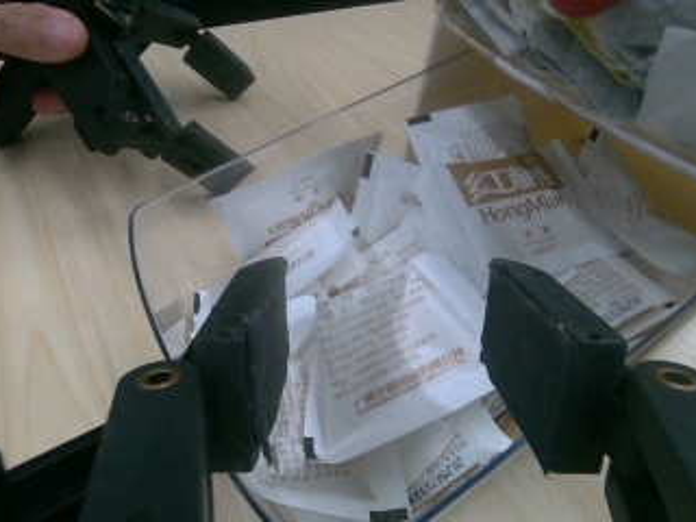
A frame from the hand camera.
* **lens-to-packets at (394, 349) distance (centimetres):** 13.0
* **distance camera to the surface at (151, 94) (centimetres):** 20.5
* **the surface at (16, 205) to the surface at (586, 344) depth separation (centimetres):** 15.9
* **farther from lens, the surface at (505, 144) or the surface at (251, 483):** surface at (505, 144)
* **viewer distance to the surface at (344, 333) (centimetres):** 12.8
* **d(the surface at (251, 483), the packets at (394, 349)) (centimetres):** 5.0
* **the surface at (396, 72) camera range (centimetres):** 35.2
* **dist the surface at (396, 72) to the surface at (16, 205) (centimetres):** 26.0
